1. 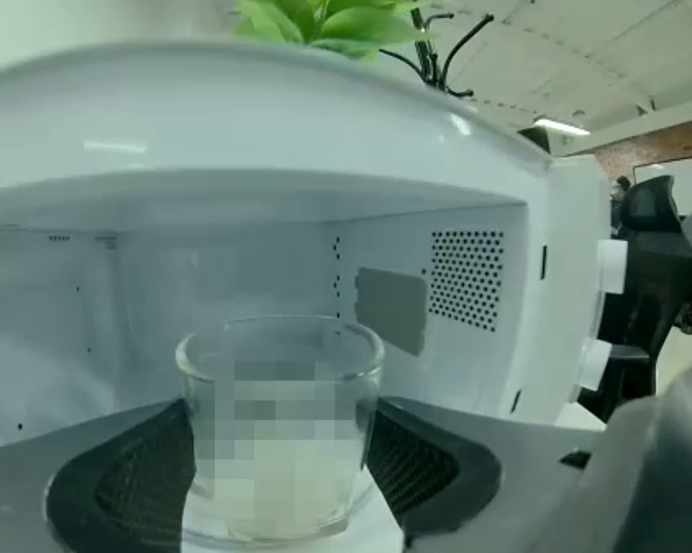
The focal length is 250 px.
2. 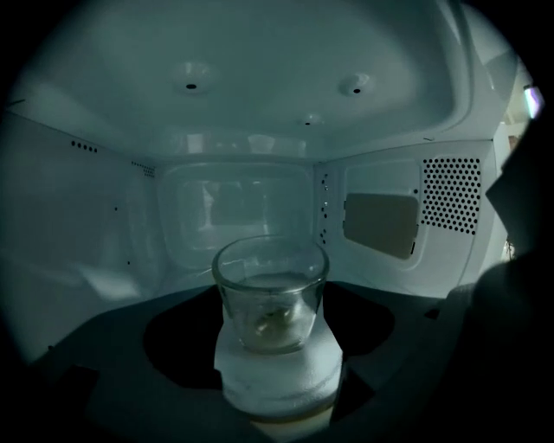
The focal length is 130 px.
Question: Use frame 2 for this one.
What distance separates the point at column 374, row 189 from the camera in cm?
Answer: 14.6 cm

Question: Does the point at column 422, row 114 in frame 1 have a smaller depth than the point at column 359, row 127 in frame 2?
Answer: Yes

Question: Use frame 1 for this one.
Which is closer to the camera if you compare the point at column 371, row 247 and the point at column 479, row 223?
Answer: The point at column 479, row 223

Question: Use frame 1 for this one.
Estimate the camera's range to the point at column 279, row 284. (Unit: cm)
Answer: 32.7 cm

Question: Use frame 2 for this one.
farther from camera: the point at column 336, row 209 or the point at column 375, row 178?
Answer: The point at column 336, row 209

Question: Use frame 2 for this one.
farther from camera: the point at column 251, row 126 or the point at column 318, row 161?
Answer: The point at column 318, row 161

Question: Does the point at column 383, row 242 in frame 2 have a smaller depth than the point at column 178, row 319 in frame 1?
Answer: Yes

